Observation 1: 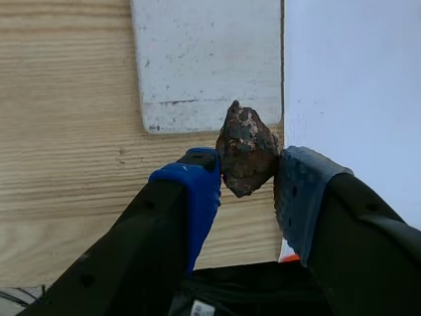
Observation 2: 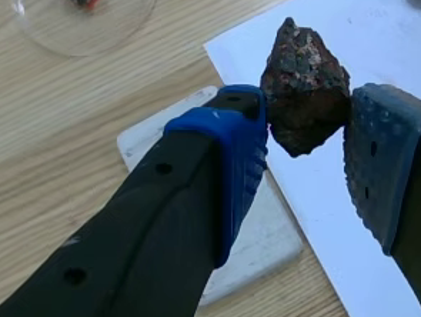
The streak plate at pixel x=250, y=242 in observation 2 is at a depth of 28.1 cm.
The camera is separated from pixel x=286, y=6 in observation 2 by 31.3 cm.
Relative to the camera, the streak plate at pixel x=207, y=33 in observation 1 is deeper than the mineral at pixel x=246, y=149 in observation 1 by 2.7 cm.
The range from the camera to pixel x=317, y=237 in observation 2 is 28.4 cm.
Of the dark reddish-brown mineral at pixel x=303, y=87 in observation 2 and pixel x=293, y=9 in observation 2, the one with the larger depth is pixel x=293, y=9 in observation 2.
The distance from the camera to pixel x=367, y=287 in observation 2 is 27.5 cm.
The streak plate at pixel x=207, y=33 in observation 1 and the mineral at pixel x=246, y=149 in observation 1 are 5.6 cm apart.
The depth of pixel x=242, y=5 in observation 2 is 31.9 cm.
